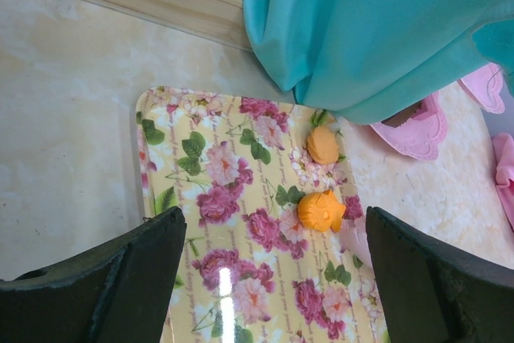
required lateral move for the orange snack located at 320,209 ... right
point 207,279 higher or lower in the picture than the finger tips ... lower
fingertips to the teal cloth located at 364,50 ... 14.3 centimetres
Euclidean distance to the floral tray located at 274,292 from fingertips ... 12.8 centimetres
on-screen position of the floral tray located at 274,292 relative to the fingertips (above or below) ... below
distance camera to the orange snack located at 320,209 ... 28.7 centimetres
